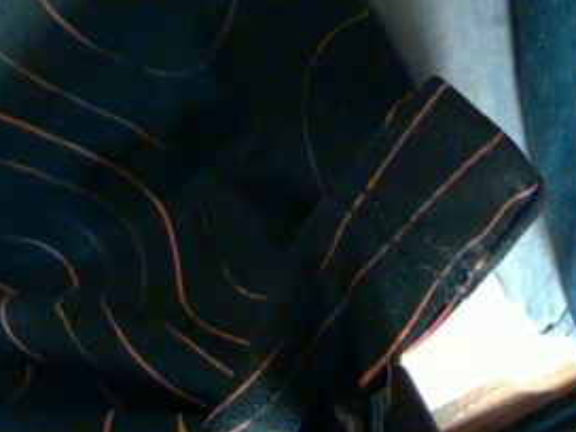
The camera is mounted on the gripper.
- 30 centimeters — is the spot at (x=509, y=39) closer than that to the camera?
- Yes.
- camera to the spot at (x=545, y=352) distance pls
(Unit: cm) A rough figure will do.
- 28 centimeters.
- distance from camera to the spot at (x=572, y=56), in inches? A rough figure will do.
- 5 inches.
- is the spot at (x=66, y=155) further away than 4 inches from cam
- Yes.
